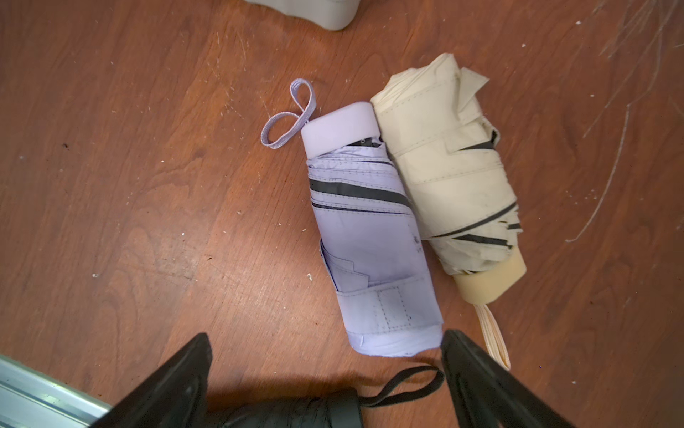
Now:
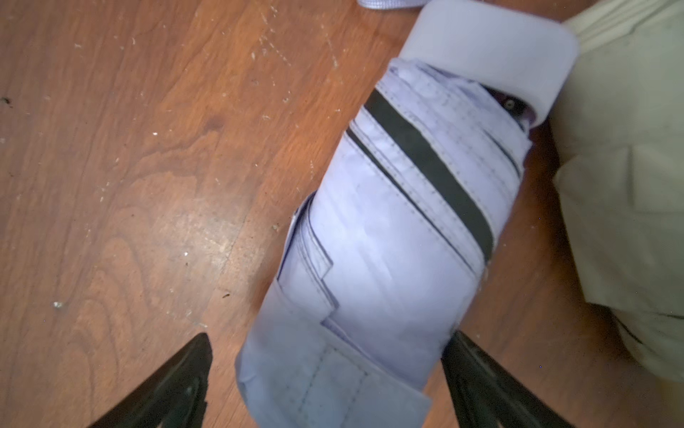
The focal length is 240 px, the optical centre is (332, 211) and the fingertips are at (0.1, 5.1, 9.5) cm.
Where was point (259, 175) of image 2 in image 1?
[228, 182]
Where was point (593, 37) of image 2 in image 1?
[381, 106]
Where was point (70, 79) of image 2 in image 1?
[108, 131]
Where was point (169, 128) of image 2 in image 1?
[171, 157]
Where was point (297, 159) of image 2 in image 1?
[250, 171]
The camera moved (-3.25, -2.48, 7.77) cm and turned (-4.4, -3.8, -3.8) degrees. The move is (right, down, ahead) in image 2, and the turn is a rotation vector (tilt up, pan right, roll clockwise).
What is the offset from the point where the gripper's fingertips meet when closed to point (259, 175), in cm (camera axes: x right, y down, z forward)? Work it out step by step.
In image 1: (228, 182)
Lens distortion: small
Corrected for the turn = (228, 182) rotated by (4.4, 3.8, 3.8) degrees = (248, 158)
Disparity in y = 158 − 175 = -17 px
Pixels from centre = 158 − 211 = -53 px
Depth = (focal length × move down − pixels from centre × move ahead) ÷ disparity = (240 × (-2.48) − (-53) × 7.77) ÷ (-17) = (-595.2 − (-411.81)) ÷ (-17) = -183.39 ÷ (-17) = 10.8 cm
Right of the camera = (x − centre x) × depth ÷ focal length = (259 − 332) × 10.8 ÷ 240 = -3.3 cm
Down from the camera = (y − centre y) × depth ÷ focal length = (175 − 211) × 10.8 ÷ 240 = -1.6 cm
Offset = (right, down, depth) − fingertips = (-3.3, -1.6, 10.8) − (0.1, 5.1, 9.5) = (-3.4, -6.7, 1.3) cm
Would closing now pinch that exact spot? no
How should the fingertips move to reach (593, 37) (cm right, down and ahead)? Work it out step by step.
In image 1: (381, 106)
Lens distortion: small
Corrected for the turn = (381, 106) rotated by (4.4, 3.8, 3.8) degrees = (408, 85)
Disparity in x = 408 − 593 = -185 px
Pixels from centre = 408 − 332 = 76 px
Depth = (focal length × move right − pixels from centre × move ahead) ÷ disparity = (240 × (-3.25) − 76 × 7.77) ÷ (-185) = (-780 − 590.52) ÷ (-185) = -1370.52 ÷ (-185) = 7.4 cm
Right of the camera ≈ 8.1 cm
Down from the camera ≈ -5.0 cm
Offset = (right, down, depth) − fingertips = (8.1, -5.0, 7.4) − (0.1, 5.1, 9.5) = (8.0, -10.1, -2.1) cm
Would closing now pinch that exact spot? no
